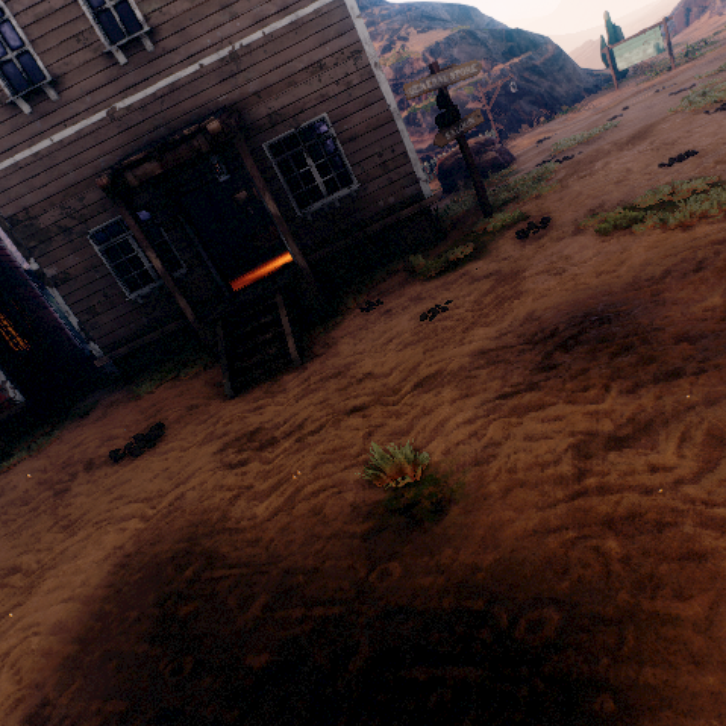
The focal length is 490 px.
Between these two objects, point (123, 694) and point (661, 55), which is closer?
point (123, 694)

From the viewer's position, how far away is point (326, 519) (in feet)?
12.2

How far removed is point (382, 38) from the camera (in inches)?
1423

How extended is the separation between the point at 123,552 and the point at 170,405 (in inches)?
154

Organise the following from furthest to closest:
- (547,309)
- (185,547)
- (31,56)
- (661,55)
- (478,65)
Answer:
(661,55), (31,56), (478,65), (547,309), (185,547)

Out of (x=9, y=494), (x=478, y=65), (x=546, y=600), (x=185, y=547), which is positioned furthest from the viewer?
(x=478, y=65)

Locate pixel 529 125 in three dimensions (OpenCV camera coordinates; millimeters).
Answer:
(8824, -12480, 24781)

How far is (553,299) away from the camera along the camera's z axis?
17.4ft

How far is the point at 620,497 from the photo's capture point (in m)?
2.56

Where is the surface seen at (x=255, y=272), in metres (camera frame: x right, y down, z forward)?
(-2.90, -2.50, 13.53)

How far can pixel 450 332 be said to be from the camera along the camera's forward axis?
19.1 ft

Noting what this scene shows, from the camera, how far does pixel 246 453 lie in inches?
213

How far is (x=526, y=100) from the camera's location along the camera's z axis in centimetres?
2569

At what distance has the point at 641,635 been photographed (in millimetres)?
1949

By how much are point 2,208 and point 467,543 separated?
11188 millimetres

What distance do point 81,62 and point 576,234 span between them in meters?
9.28

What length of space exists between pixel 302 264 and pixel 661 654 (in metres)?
7.81

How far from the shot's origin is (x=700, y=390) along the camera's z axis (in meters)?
3.03

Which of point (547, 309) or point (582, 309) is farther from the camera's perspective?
point (547, 309)

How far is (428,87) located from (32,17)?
7153mm

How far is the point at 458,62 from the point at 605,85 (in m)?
9.60

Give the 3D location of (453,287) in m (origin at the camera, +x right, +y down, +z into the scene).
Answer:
(1.44, -1.17, 7.43)

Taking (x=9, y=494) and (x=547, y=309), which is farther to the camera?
(x=9, y=494)
